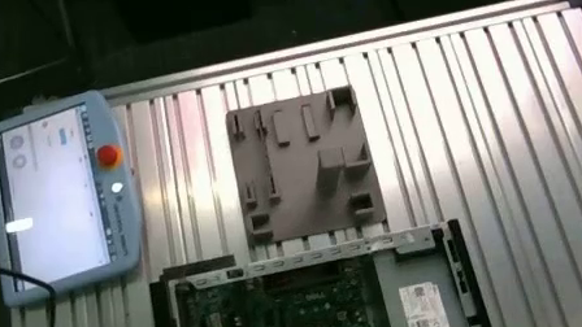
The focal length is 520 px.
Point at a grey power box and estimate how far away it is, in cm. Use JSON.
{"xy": [428, 323], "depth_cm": 56.3}
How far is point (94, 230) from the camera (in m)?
0.764
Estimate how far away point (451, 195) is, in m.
0.757
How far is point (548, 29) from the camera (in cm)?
82.2
